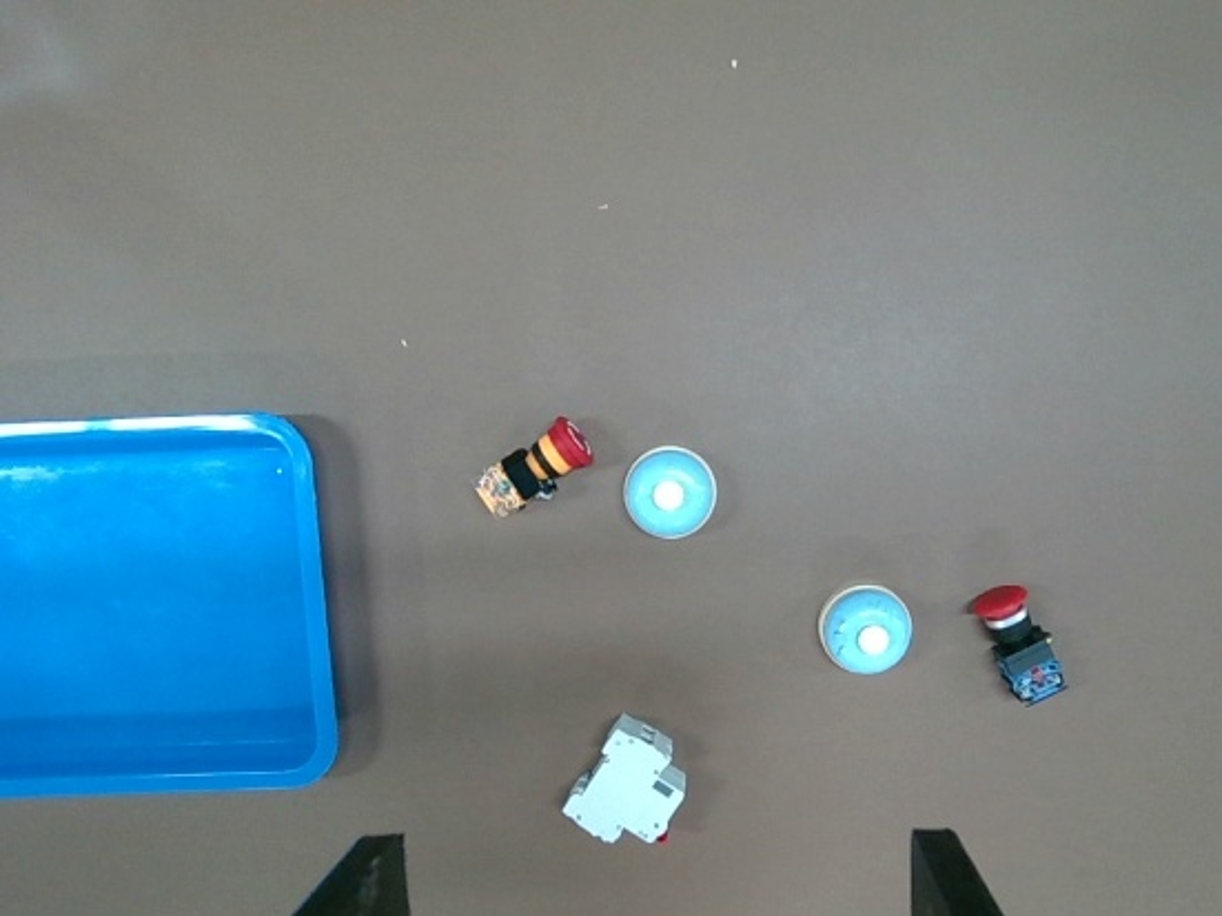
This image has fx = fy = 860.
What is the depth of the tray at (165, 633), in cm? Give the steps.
Real size ≈ 26.1 cm
Edge pixels: (157, 418), (169, 791)
Size in pixels = √((169 − 157)² + (791 − 418)²) = 373 px
Distance = focal length × real size / size in pixels = 860 × 26.1 / 373 = 60.2 cm
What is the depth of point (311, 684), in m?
0.616
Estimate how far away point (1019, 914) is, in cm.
63.8
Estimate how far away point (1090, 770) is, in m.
0.624
